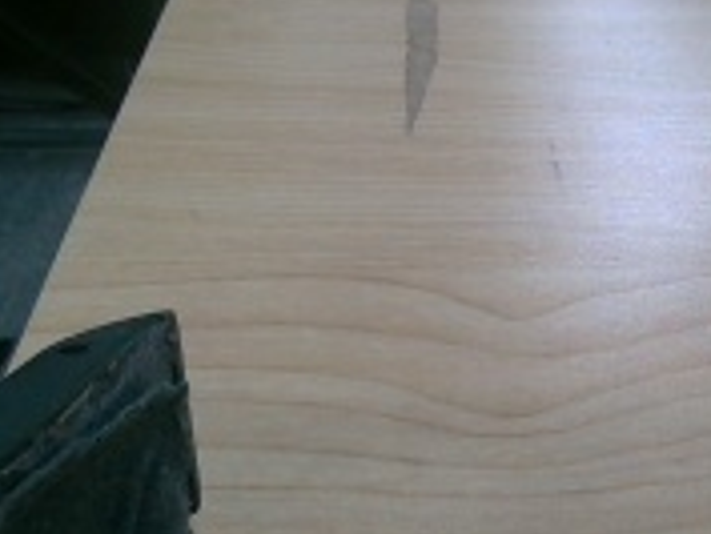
Input: how far away is the surface at 568,335 from the camera in this shot
Output: approx. 16.4 cm
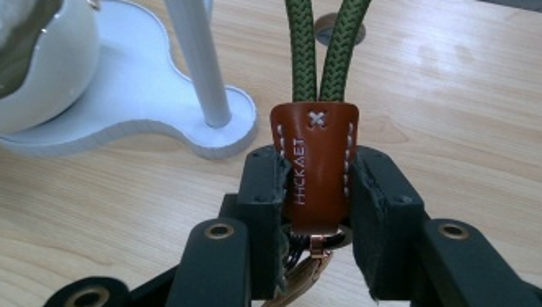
Input: how far away is the surface at 508,25 from the camera in this shot
Output: approx. 32.4 cm
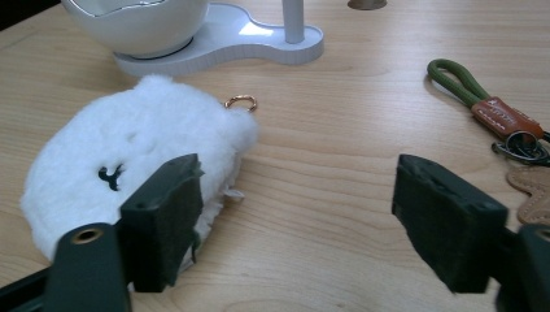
Input: how far away is the surface at 269,29 from the camera in this shot
Output: approx. 31.5 cm
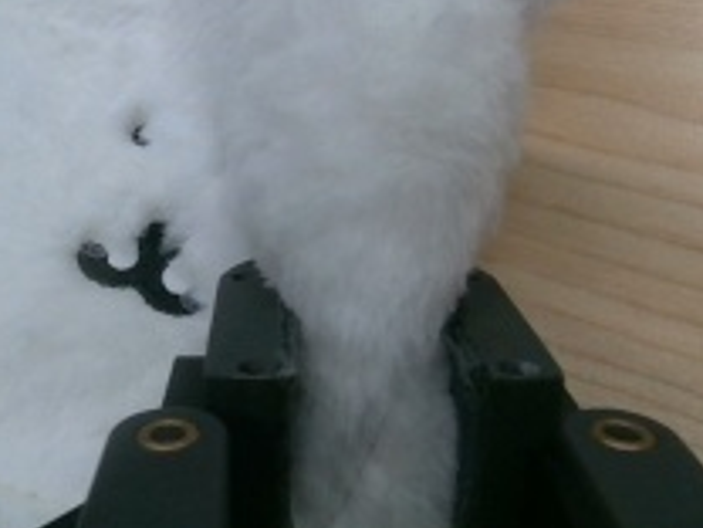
Input: how far away is the surface at 25,506 from the camera in this shot
Output: approx. 9.3 cm
